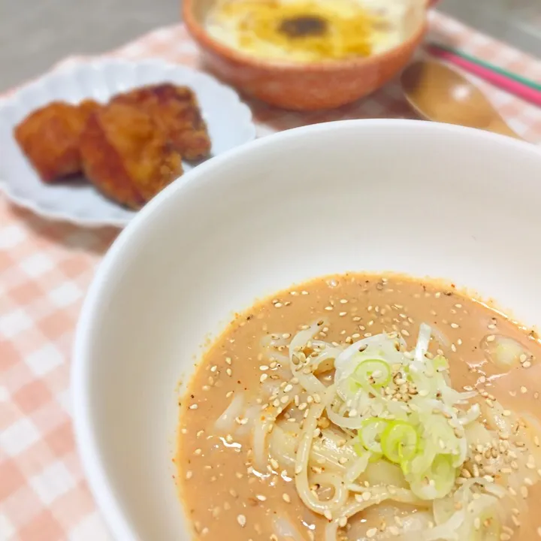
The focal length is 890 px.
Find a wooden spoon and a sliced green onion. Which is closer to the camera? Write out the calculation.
Wooden spoon: at (451, 98), depth ≈ 42.0 cm
Sliced green onion: at (399, 442), depth ≈ 28.6 cm
Compare the depths: 28.6 < 42.0
Answer: sliced green onion
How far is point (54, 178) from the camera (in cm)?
39.8
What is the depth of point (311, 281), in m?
0.349
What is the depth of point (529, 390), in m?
0.319
